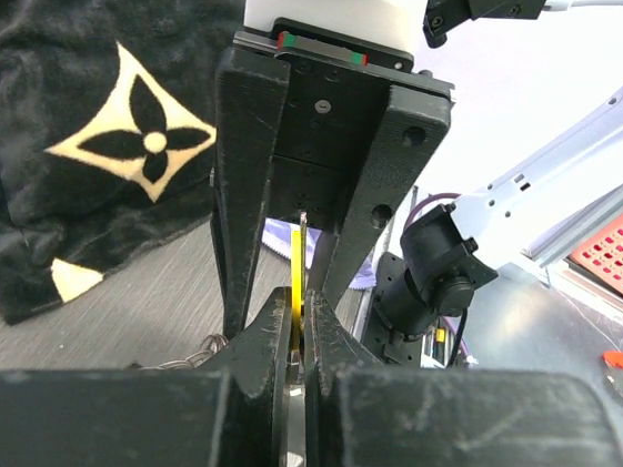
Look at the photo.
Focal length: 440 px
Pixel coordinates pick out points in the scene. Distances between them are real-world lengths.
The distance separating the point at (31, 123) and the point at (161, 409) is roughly 399 millimetres.
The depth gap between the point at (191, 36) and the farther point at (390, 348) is 65 millimetres.
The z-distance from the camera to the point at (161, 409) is 32 millimetres.
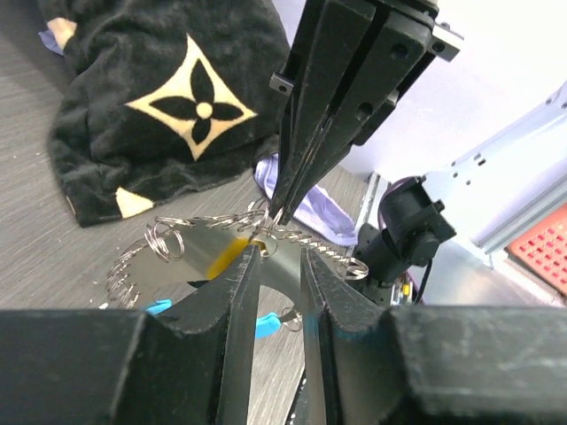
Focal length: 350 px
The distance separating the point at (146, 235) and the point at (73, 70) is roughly 369 millimetres.
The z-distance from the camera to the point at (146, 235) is 186 millimetres.
